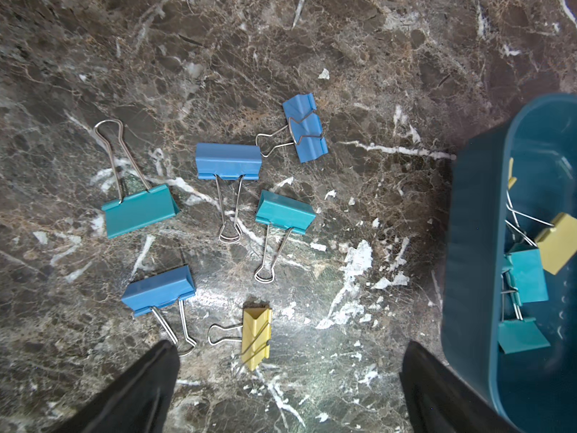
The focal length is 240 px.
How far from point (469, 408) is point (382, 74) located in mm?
245

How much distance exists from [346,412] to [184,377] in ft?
0.65

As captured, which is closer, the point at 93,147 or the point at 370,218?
the point at 93,147

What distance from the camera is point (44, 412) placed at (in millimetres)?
207

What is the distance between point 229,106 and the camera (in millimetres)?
202

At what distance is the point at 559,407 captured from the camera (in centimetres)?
22.5

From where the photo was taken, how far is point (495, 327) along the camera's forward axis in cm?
17.3

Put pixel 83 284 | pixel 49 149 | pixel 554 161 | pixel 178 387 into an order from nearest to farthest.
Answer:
pixel 49 149 < pixel 83 284 < pixel 178 387 < pixel 554 161

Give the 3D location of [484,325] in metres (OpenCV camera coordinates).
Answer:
(0.144, 0.075, 0.179)

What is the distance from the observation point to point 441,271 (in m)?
0.29

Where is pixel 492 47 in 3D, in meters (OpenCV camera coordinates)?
(0.216, -0.167, 0.257)

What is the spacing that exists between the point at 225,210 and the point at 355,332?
0.20 m

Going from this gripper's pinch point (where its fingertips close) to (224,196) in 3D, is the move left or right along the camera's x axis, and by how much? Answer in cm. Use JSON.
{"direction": "left", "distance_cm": 5.6}

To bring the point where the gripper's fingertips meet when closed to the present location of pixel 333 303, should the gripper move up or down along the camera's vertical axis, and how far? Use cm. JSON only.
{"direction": "down", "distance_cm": 3.7}

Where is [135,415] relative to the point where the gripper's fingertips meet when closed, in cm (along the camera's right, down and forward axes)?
(-4.3, 0.3, -2.7)

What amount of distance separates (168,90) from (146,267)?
138mm

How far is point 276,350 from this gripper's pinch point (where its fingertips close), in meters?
0.18

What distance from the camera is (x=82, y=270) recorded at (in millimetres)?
195

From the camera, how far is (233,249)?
225 mm

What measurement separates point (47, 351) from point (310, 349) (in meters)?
0.24

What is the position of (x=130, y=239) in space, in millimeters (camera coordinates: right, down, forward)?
(-132, 18, 201)

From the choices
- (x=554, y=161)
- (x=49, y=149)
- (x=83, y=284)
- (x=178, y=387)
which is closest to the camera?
(x=49, y=149)

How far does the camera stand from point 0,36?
0.16 meters

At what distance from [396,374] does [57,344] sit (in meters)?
0.36

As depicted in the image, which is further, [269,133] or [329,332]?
[329,332]

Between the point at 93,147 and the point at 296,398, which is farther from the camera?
the point at 296,398

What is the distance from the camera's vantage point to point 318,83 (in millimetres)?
218
